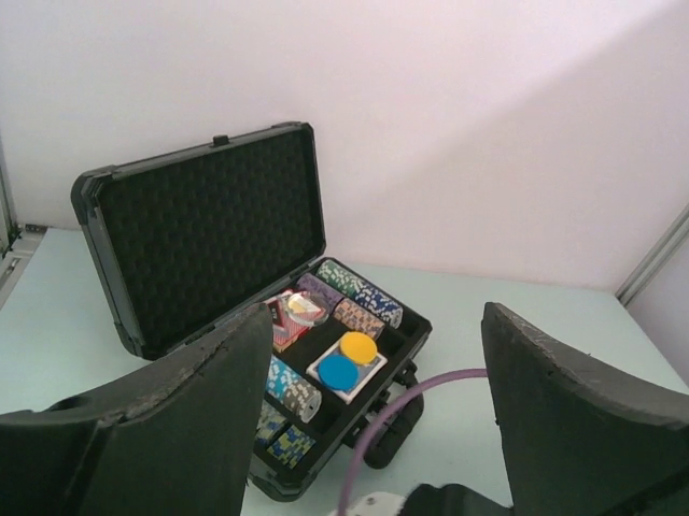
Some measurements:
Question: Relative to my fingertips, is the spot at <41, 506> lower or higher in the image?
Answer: lower

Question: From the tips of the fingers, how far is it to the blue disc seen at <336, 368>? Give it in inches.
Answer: 17.2

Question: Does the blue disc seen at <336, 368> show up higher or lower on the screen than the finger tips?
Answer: lower

